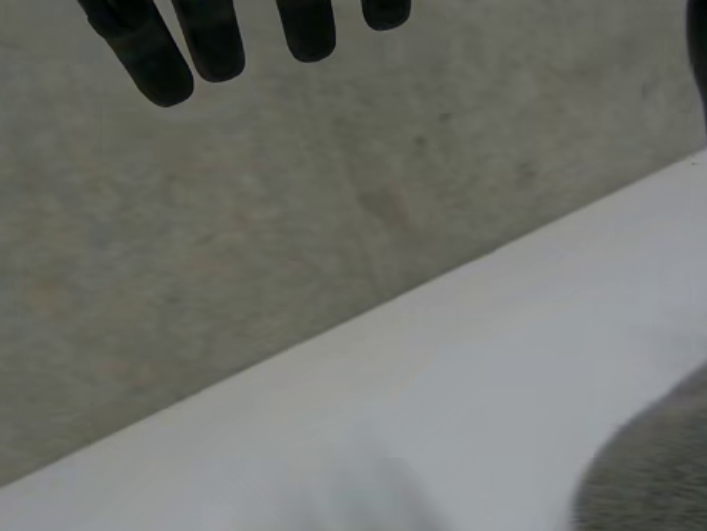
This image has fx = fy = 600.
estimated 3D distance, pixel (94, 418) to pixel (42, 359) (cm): 7.7
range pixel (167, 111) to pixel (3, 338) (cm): 26.5
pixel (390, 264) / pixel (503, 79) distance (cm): 25.3
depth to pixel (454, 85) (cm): 66.7
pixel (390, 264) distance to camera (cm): 68.0
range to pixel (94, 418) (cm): 62.5
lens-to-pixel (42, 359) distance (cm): 60.6
